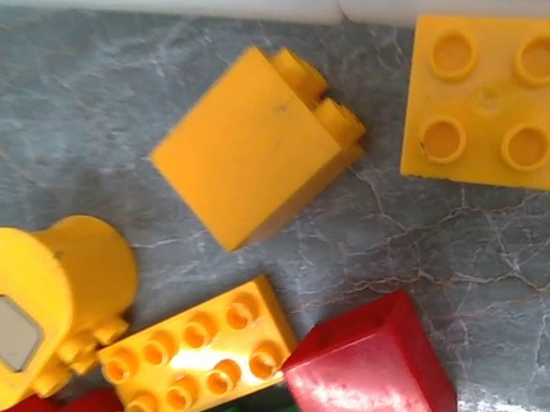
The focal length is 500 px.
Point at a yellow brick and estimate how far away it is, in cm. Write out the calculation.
Position in the image: (493, 81)
Edge pixels: (484, 183), (502, 18)
Span in the image = √((502 − 484)² + (183 − 18)²) = 166 px
Real span ≈ 3.1 cm
Distance = focal length × real span / span in the image = 500 × 3.1 / 166 = 9.3 cm
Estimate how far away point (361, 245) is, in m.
0.147
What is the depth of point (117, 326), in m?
0.161
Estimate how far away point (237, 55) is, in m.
0.145
